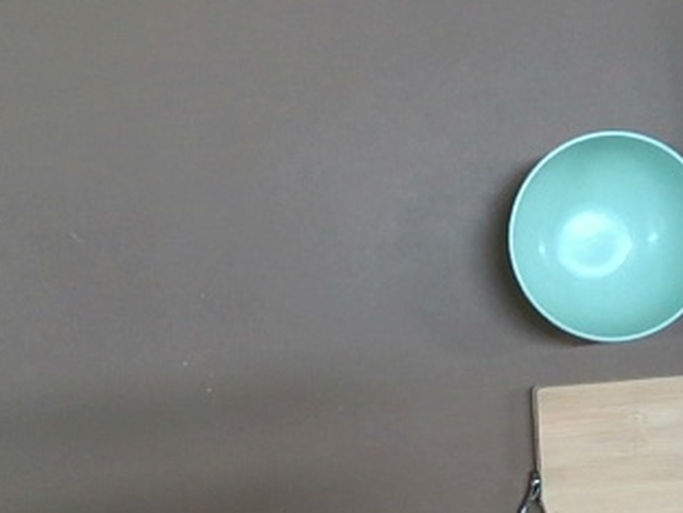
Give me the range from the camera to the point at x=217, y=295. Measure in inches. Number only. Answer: 23
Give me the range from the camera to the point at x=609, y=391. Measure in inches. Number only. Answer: 22
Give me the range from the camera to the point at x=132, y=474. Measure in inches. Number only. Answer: 23
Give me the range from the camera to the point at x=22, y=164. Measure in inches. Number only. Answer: 23
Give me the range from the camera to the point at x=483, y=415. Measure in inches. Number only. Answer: 23
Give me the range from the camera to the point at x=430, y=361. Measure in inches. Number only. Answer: 23
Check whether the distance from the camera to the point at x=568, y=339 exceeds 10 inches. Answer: Yes
